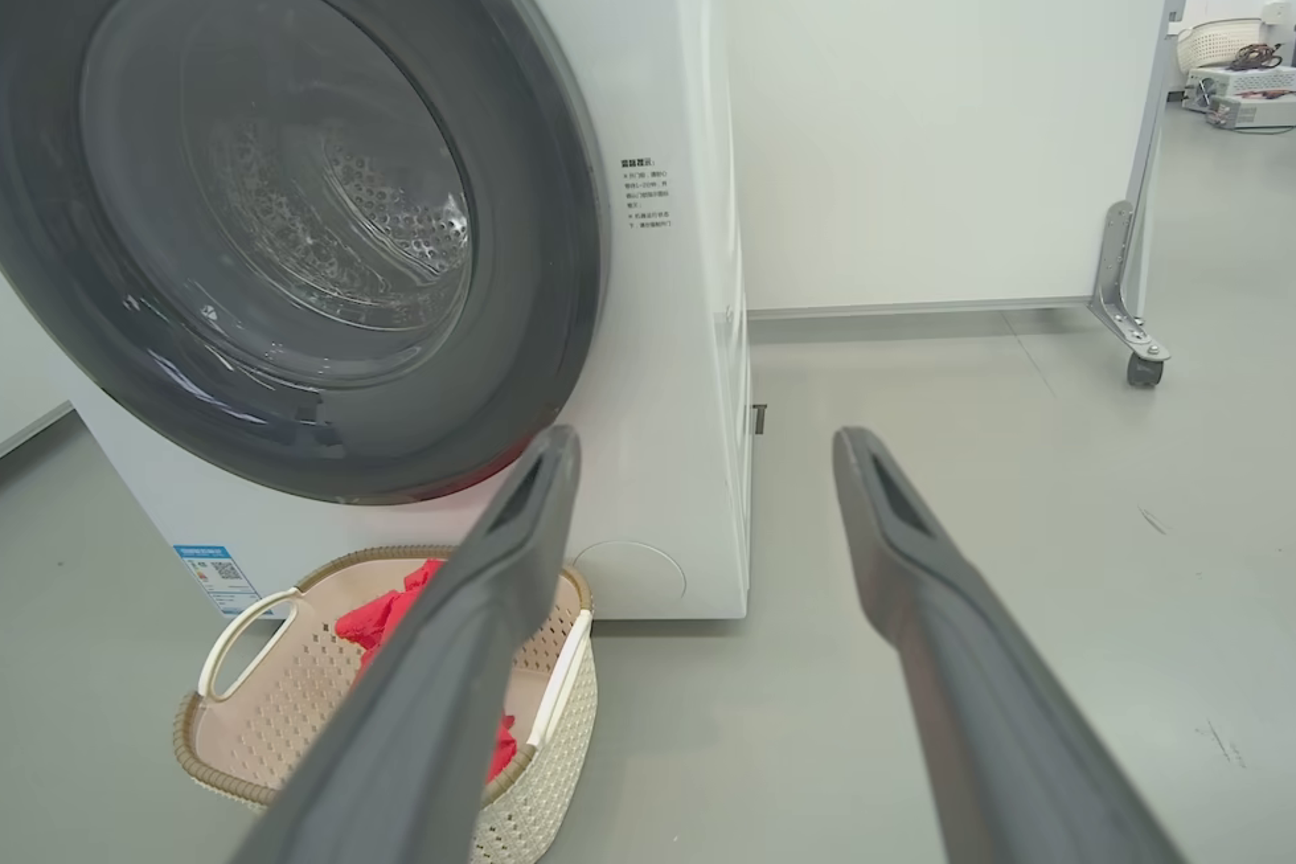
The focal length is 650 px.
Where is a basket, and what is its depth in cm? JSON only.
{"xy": [249, 727], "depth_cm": 49.1}
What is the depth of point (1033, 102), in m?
0.885
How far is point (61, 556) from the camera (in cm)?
87.3
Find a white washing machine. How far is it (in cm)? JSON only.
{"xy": [337, 147], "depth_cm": 44.4}
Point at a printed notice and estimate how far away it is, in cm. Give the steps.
Location: (643, 177)
Edge pixels: (644, 158), (649, 228)
Size in pixels = √((649 − 644)² + (228 − 158)²) = 70 px
Actual size ≈ 4.1 cm
Distance = focal length × actual size / size in pixels = 650 × 4.1 / 70 = 38.1 cm
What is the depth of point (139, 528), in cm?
90.7
